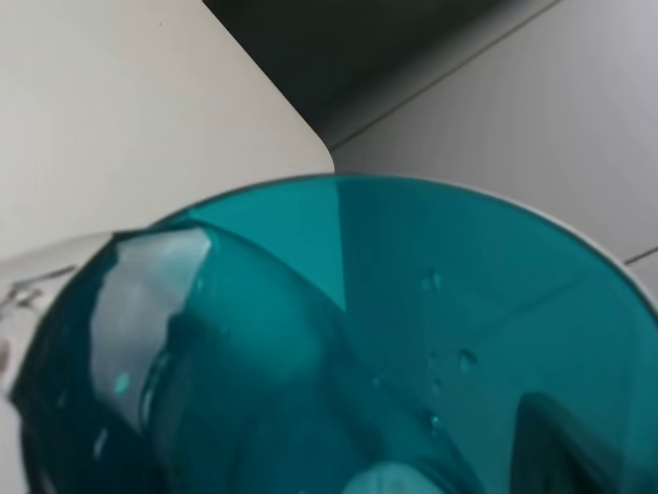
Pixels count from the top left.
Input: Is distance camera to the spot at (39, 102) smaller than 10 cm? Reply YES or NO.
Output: NO
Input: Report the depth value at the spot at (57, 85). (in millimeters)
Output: approximately 367 mm
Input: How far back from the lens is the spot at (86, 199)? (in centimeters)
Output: approximately 34.4 cm
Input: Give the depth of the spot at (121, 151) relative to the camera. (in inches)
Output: approximately 15.2 in
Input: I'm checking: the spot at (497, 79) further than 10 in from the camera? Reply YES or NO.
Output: YES
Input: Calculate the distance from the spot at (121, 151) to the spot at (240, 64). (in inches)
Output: approximately 9.3 in
